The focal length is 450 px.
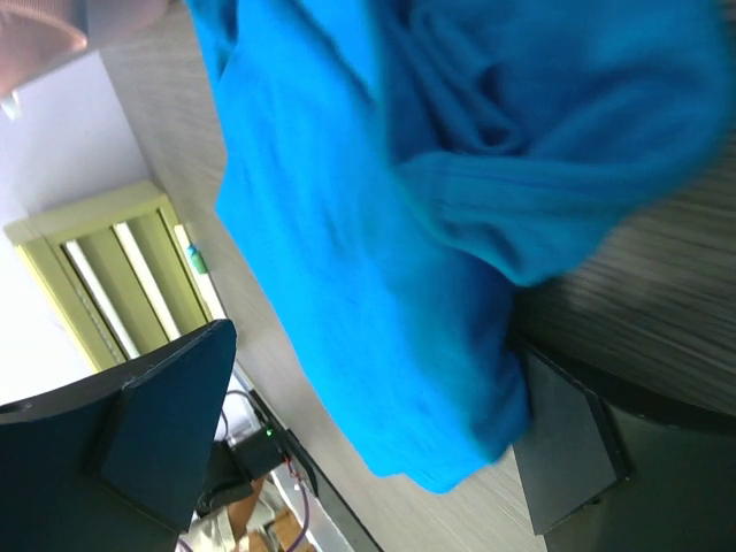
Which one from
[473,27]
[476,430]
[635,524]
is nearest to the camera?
[635,524]

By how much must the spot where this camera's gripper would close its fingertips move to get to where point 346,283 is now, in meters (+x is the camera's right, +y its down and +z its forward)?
(-0.005, -0.015, 0.011)

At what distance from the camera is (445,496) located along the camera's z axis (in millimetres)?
253

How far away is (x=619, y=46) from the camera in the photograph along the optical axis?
0.079 meters

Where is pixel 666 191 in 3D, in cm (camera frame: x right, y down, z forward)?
(5.3, -1.5, 8.0)

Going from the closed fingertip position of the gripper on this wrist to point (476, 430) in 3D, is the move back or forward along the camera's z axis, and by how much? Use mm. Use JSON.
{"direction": "back", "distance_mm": 21}

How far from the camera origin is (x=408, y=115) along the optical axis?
4.37 inches

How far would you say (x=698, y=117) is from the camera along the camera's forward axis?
0.240 ft

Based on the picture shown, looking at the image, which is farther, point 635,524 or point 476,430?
point 476,430

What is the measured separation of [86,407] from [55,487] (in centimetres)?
1.3

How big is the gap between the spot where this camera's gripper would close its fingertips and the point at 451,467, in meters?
0.067

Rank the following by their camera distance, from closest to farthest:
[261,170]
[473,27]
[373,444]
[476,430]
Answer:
[473,27] < [476,430] < [261,170] < [373,444]

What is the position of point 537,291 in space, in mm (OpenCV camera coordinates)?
(48, 5, 129)

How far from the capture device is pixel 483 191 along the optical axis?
9.3 cm

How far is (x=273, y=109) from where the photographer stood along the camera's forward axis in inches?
6.60

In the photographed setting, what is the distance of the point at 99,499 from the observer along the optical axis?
0.076 m

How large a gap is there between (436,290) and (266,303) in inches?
12.13

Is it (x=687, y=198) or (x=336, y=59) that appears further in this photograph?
(x=336, y=59)

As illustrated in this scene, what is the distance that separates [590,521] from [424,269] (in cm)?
6.5

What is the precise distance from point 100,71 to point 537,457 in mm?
752

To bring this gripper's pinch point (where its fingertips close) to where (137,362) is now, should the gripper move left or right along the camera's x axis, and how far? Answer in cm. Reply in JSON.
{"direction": "left", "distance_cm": 5.1}

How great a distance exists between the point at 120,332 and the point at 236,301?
0.698 feet

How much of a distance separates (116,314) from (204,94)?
1.396 ft

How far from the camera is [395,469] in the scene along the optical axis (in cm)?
22.0

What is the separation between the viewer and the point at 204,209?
0.456 m

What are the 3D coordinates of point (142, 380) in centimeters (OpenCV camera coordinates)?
(-4.7, 2.1, 9.2)

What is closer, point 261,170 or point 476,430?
point 476,430
